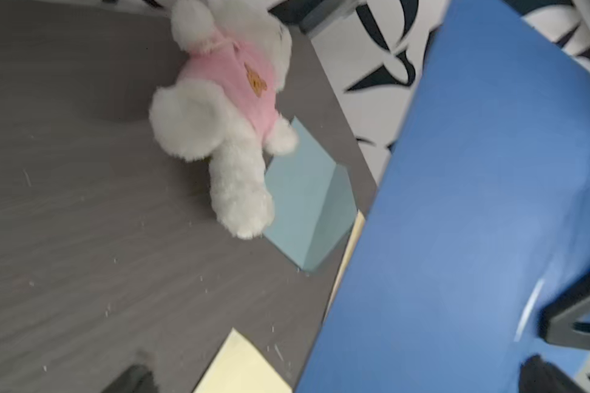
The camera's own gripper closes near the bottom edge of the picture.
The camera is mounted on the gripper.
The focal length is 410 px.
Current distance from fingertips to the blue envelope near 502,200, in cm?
about 10.7 centimetres

